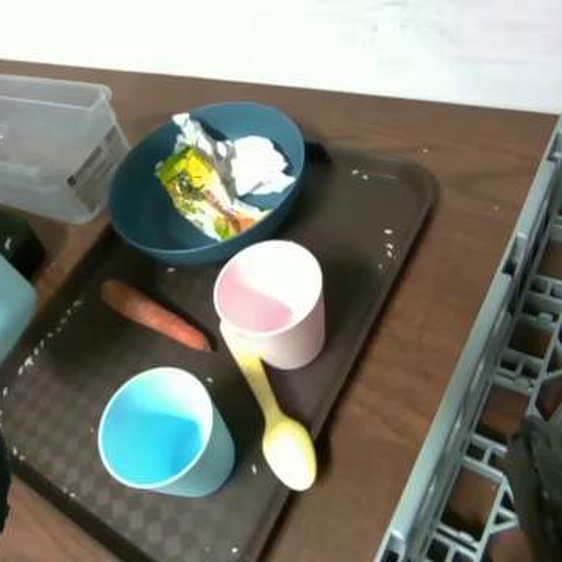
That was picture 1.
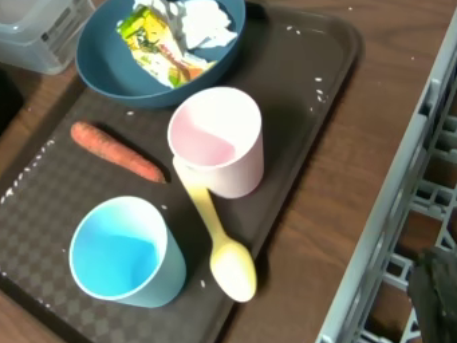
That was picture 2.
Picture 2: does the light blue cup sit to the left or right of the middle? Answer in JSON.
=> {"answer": "left"}
